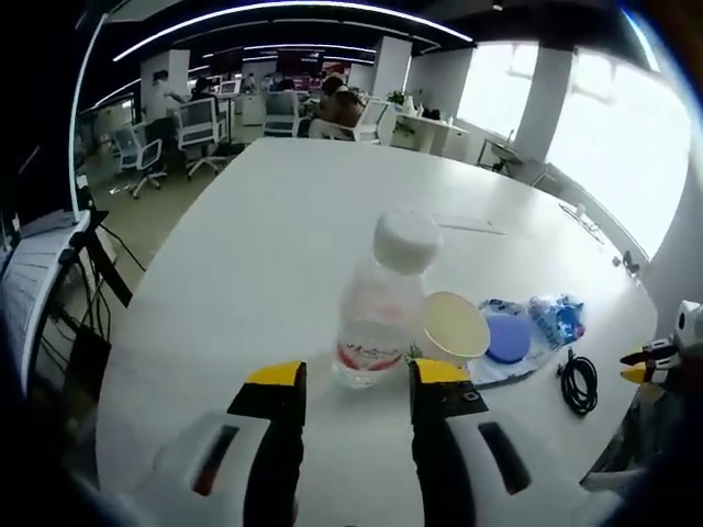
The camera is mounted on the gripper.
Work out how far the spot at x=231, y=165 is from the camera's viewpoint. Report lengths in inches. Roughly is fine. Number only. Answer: 22
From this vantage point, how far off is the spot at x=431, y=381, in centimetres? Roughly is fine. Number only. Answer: 9
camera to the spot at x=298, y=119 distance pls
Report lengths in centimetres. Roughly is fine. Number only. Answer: 209
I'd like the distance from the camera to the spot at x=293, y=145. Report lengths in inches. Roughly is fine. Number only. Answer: 29
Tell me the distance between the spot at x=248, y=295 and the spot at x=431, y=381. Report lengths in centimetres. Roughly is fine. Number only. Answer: 24
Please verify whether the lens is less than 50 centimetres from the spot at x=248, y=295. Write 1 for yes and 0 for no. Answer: 1
